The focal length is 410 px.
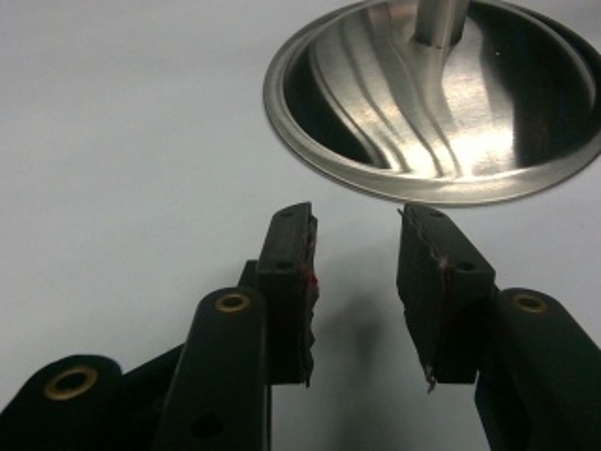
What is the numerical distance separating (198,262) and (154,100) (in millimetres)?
95

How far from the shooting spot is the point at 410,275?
0.286 ft

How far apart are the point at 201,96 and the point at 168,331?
0.112m

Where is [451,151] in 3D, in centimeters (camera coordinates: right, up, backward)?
(5.5, 2.7, -14.5)

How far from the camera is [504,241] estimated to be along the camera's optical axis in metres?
0.126

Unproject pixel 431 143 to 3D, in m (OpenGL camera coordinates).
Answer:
(0.048, 0.030, -0.147)

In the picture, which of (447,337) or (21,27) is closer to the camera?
(447,337)

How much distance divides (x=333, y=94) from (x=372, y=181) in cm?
4.6

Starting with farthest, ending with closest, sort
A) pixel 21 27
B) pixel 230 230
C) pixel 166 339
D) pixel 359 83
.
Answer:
pixel 21 27, pixel 359 83, pixel 230 230, pixel 166 339

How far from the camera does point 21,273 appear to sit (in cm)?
14.0

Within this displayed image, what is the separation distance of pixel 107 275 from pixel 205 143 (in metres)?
0.064

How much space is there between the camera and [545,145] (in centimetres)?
14.3

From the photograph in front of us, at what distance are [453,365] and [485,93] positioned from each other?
12.4cm

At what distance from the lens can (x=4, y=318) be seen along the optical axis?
131 millimetres

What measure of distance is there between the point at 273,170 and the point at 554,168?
10.1 centimetres

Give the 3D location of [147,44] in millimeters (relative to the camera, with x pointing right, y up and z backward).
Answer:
(-82, 97, -222)

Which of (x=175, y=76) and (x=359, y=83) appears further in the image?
(x=175, y=76)

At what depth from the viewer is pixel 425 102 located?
157mm

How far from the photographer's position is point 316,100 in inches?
6.55

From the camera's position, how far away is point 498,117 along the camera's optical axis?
0.496 ft

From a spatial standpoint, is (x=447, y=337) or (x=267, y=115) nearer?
(x=447, y=337)

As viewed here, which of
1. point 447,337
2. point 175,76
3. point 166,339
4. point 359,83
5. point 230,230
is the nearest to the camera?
point 447,337

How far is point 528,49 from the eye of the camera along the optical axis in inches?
6.61
